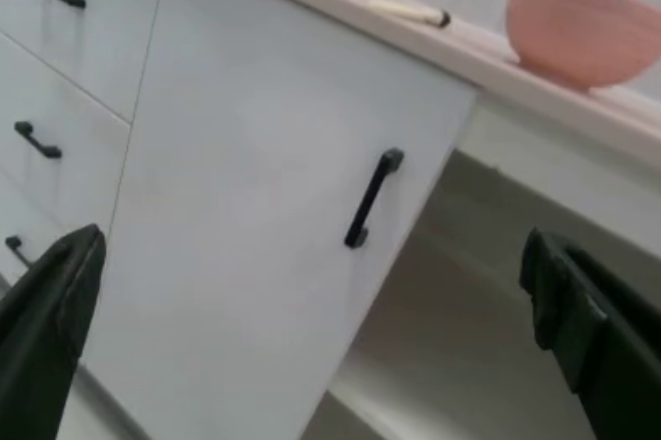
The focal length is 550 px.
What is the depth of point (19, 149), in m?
0.902
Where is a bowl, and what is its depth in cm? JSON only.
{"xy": [591, 36], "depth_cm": 41.6}
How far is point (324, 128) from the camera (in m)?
0.522
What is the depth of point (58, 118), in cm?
81.1
